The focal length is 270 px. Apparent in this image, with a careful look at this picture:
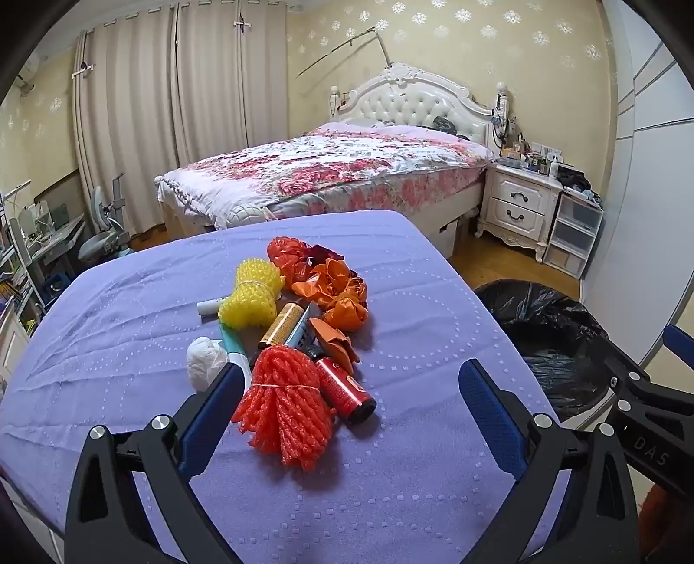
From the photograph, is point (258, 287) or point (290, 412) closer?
point (290, 412)

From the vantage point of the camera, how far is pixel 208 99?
1.893 m

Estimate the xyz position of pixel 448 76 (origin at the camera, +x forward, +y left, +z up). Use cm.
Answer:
(155.2, -81.2, 178.8)

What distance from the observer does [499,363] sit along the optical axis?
0.646ft

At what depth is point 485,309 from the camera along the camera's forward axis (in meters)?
0.250

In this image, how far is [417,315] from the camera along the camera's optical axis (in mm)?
250

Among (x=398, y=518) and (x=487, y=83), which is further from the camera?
(x=487, y=83)

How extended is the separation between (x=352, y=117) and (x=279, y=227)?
254.2cm

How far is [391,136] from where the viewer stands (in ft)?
5.560

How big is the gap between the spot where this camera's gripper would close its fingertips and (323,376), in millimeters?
58

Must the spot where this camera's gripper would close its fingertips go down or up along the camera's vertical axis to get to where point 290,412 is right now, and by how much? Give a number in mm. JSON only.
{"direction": "down", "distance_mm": 33}

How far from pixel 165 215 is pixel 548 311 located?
2.320m

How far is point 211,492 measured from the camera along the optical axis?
120 mm

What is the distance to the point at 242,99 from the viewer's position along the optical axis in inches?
84.92

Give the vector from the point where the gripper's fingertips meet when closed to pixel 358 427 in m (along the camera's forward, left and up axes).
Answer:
(0.035, -0.006, -0.058)

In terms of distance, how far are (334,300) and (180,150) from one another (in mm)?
2773

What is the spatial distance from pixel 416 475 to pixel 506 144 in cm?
217.2

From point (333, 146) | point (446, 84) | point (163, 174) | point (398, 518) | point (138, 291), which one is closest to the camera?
point (398, 518)

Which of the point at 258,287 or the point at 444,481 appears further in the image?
the point at 258,287

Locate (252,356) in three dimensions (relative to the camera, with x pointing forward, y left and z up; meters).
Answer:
(0.212, 0.084, -0.055)

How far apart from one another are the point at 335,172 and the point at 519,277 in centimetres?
123.4

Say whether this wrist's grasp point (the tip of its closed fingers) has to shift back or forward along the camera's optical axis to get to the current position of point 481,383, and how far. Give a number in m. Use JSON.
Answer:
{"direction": "back", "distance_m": 0.043}

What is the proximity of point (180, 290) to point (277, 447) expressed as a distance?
0.856 ft

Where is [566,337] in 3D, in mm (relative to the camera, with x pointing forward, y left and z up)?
(344, -373, -79)

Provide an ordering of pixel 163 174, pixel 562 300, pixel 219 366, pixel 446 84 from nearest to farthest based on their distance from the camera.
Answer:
pixel 219 366
pixel 562 300
pixel 446 84
pixel 163 174

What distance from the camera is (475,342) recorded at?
8.60 inches

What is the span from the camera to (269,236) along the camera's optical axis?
406mm
